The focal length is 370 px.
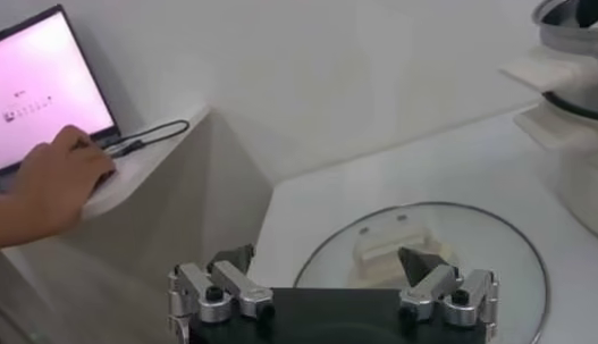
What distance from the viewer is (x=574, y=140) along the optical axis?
0.307 meters

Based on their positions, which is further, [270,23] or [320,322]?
[270,23]

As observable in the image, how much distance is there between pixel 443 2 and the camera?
588 millimetres

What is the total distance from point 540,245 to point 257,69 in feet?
1.680

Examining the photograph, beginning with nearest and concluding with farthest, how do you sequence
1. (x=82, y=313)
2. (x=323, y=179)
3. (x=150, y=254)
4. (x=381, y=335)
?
(x=381, y=335) < (x=323, y=179) < (x=150, y=254) < (x=82, y=313)

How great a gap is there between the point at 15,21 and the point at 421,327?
0.848 metres

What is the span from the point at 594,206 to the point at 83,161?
561 millimetres

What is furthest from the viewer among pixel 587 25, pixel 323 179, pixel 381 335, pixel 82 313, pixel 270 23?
pixel 82 313

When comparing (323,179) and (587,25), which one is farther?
(323,179)

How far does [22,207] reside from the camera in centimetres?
39.2

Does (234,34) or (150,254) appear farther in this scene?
(150,254)

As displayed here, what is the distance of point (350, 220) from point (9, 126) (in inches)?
26.56

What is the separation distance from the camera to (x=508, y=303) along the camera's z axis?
34.4cm

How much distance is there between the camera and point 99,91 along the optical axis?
0.680 metres

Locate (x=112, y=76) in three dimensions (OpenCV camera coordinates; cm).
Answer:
(-35.1, -18.0, 71.0)

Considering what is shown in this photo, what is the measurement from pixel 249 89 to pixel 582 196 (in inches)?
20.93

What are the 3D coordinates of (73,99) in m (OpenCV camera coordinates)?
(-0.412, -0.133, 0.689)

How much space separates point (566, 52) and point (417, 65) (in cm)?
35.4

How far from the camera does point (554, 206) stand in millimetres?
424

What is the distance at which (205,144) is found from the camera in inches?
29.66

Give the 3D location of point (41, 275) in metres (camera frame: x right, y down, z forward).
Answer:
(-0.658, 0.263, 0.977)

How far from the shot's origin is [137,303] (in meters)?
0.975

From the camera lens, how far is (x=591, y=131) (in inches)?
11.76
